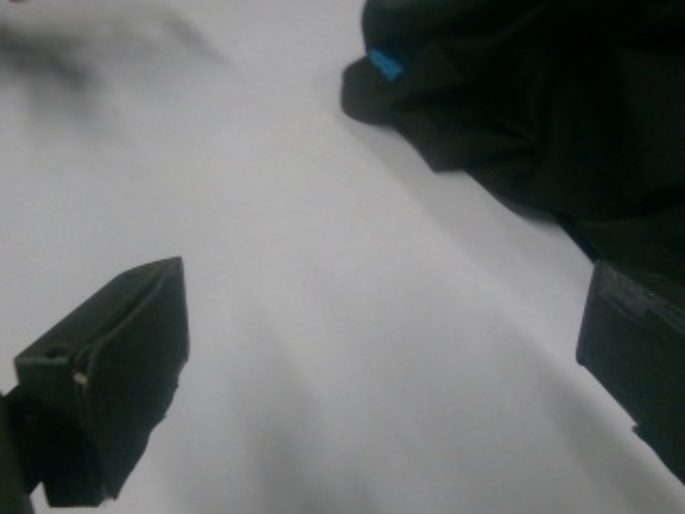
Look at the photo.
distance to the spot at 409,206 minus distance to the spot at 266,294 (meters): 0.033
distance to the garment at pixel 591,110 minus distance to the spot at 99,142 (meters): -0.075
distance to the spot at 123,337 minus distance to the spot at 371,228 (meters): -0.137
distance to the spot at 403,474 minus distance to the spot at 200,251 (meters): -0.063
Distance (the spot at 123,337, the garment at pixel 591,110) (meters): 0.187
